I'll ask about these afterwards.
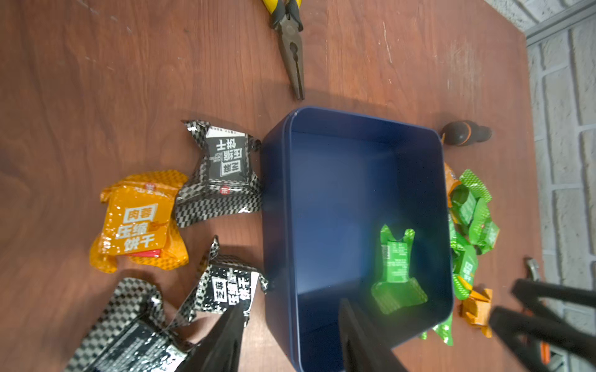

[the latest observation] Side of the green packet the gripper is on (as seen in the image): left
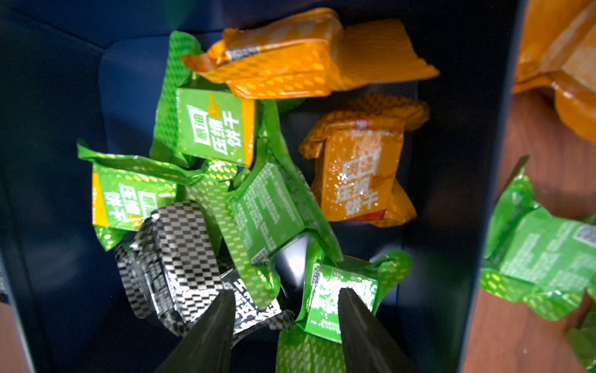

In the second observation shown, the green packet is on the left.
